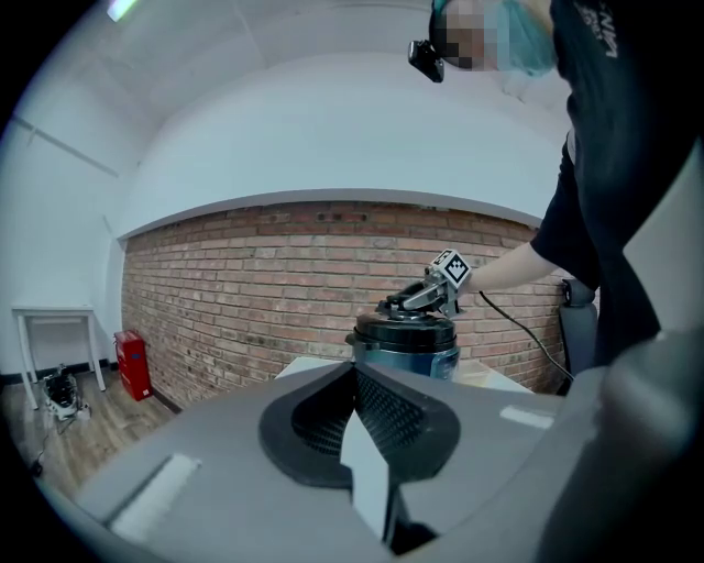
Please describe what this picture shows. A fisheye view past a black gripper shows a person in dark clothing reaching with a hand-mounted device towards a rounded, dark-lidded appliance in front of a brick wall.
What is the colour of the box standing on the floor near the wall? The box is red.
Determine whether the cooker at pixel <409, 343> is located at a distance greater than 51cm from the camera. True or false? False
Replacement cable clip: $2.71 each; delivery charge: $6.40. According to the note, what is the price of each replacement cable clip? $2.71 each
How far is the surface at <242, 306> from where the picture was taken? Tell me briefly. Around 71.4cm.
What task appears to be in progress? A person appears to be handling the lid of a rounded appliance with a hand-mounted device.
